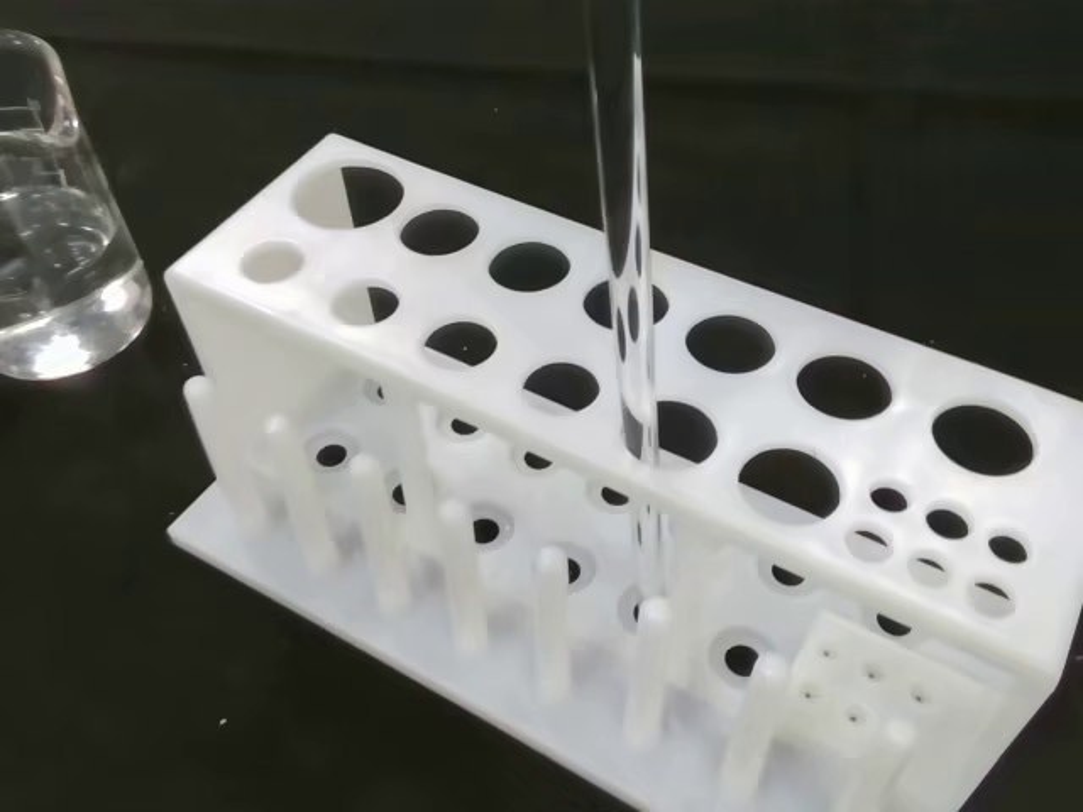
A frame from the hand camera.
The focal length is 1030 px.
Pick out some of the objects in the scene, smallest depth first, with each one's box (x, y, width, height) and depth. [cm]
clear glass tube: [585, 0, 82, 597]; 14.7 cm
white test tube rack: [168, 135, 915, 677]; 20.6 cm
clear glass beaker: [0, 30, 152, 349]; 34.7 cm

